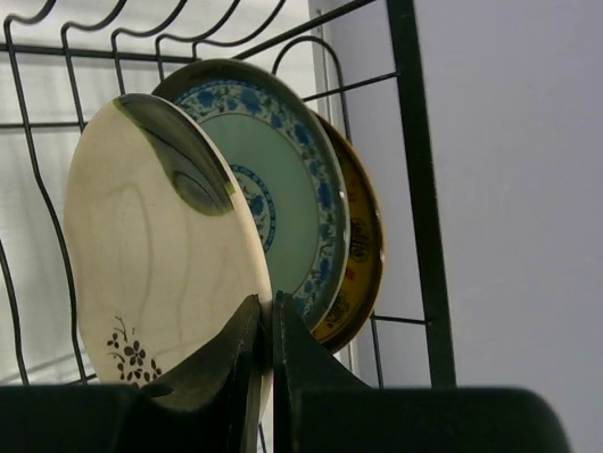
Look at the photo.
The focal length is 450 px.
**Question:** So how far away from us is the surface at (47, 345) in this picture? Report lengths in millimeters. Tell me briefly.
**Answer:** From the lens, the surface at (47, 345) is about 236 millimeters away.

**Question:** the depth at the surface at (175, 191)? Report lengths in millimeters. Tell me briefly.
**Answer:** The distance between the lens and the surface at (175, 191) is 169 millimeters.

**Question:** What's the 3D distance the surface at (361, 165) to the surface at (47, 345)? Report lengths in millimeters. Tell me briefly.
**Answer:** The surface at (361, 165) and the surface at (47, 345) are 191 millimeters apart.

